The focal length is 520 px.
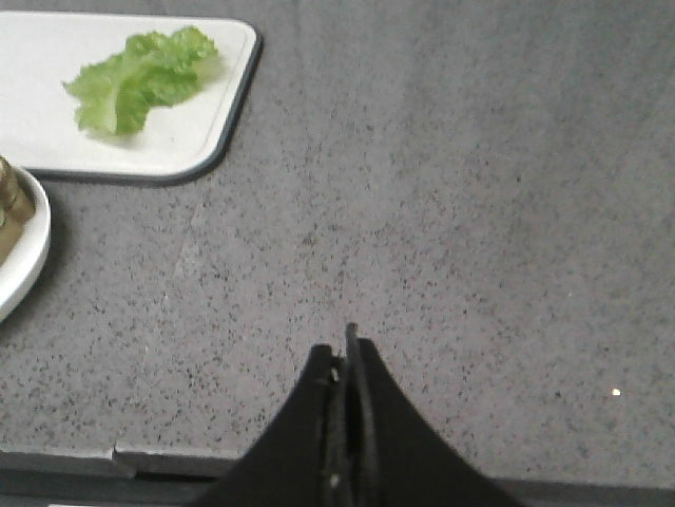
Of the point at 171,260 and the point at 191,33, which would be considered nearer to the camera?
the point at 171,260

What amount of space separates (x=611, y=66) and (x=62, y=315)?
0.500 meters

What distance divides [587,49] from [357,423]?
0.529 metres

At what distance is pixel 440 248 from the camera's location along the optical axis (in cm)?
34.8

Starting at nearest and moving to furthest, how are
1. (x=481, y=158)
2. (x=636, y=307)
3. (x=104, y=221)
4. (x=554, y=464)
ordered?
(x=554, y=464), (x=636, y=307), (x=104, y=221), (x=481, y=158)

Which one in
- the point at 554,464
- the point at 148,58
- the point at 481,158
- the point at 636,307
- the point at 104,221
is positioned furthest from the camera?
the point at 148,58

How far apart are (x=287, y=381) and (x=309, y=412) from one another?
0.212 meters

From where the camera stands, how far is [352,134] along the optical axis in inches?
16.72

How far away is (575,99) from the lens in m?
0.453

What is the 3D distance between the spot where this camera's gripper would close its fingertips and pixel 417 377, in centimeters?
18.4

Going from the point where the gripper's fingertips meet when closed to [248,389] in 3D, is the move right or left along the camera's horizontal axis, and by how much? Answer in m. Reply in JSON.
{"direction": "left", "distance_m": 0.050}

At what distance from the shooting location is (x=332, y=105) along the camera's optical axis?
0.450 metres

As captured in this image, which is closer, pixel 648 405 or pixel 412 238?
pixel 648 405

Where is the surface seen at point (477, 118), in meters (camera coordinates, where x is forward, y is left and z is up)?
(0.437, -0.120, 0.102)

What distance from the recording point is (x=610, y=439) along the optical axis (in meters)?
0.268

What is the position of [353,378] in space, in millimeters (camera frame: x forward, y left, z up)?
(95, -4, -25)

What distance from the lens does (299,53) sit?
0.506 m

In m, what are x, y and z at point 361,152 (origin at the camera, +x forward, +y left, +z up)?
(0.410, -0.021, 0.070)

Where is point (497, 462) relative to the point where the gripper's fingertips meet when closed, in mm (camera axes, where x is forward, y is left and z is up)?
(145, -79, -78)

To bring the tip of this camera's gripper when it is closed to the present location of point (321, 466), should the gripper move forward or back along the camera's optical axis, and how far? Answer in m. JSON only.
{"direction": "back", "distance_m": 0.047}

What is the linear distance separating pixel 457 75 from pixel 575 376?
0.296m

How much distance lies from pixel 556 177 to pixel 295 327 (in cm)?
22.8

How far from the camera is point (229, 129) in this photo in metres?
0.419

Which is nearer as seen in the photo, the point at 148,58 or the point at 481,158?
the point at 481,158

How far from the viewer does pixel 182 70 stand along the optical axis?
17.12 inches

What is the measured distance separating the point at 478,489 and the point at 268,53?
19.53 inches

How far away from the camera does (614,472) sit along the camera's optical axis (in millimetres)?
258
